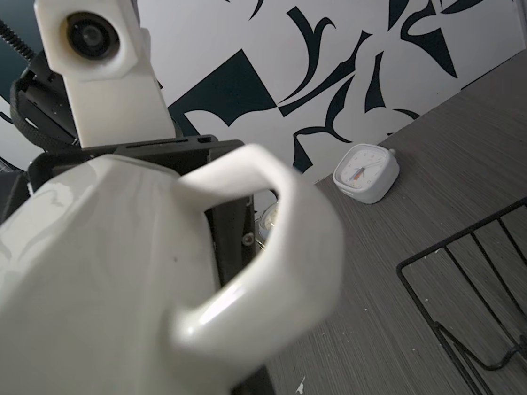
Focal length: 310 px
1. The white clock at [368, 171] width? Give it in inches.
4 inches
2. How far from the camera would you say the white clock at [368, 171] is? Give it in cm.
54 centimeters
